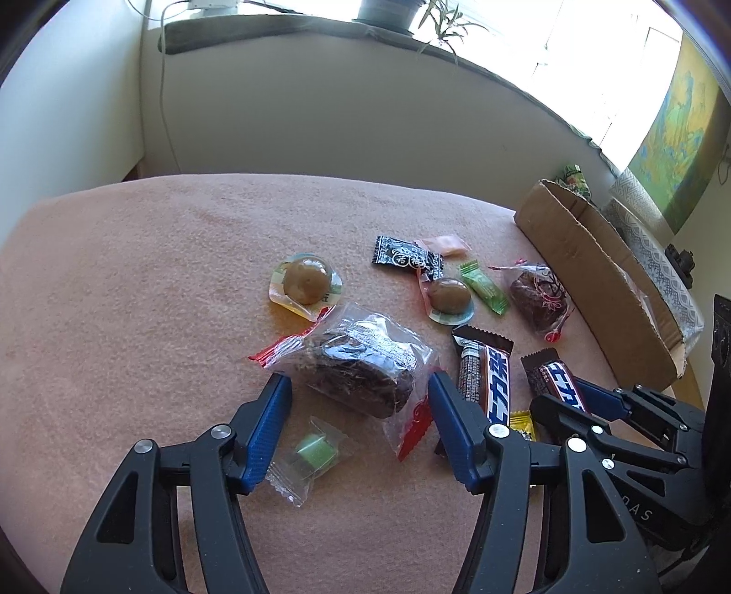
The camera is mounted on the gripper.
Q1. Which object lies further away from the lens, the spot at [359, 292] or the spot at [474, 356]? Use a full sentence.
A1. Given the spot at [359, 292] and the spot at [474, 356], the farther one from the lens is the spot at [359, 292].

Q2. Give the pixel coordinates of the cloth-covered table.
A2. [136, 273]

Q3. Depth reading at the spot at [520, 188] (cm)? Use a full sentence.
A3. By my estimate, the spot at [520, 188] is 74 cm from the camera.

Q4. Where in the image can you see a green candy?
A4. [315, 449]

